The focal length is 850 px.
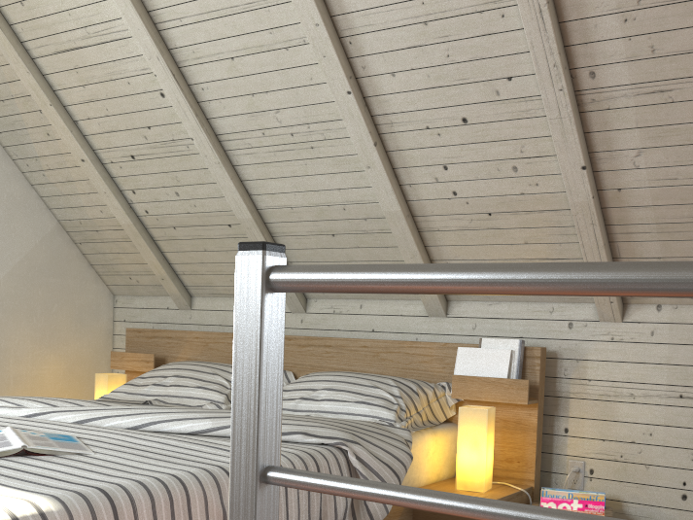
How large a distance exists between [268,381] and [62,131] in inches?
105

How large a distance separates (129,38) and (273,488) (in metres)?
2.29

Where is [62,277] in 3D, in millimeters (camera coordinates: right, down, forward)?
(-1208, 77, 3660)

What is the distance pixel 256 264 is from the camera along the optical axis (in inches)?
28.7

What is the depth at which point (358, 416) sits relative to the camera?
260cm

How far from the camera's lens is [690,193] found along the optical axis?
227cm

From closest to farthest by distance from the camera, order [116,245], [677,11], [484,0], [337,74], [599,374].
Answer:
1. [677,11]
2. [484,0]
3. [337,74]
4. [599,374]
5. [116,245]

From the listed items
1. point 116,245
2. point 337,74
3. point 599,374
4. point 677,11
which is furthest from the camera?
point 116,245

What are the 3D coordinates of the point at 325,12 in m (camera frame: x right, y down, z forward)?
(-0.06, -0.65, 2.36)

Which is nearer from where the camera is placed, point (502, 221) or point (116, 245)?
point (502, 221)

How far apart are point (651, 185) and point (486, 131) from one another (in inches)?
18.2

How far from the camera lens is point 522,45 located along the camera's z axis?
2.20 m

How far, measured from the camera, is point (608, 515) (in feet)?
7.84

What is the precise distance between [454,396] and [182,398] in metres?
0.98

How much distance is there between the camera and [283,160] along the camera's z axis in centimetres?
283

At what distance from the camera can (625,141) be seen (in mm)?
2251

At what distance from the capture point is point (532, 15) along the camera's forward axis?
2.09 metres

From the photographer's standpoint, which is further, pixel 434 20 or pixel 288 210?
pixel 288 210

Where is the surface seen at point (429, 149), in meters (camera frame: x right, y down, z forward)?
(0.24, -0.32, 2.54)

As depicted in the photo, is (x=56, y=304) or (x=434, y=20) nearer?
(x=434, y=20)

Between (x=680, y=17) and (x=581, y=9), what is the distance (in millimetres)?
220

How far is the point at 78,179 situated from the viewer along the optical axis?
133 inches

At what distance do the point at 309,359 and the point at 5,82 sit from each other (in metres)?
1.47
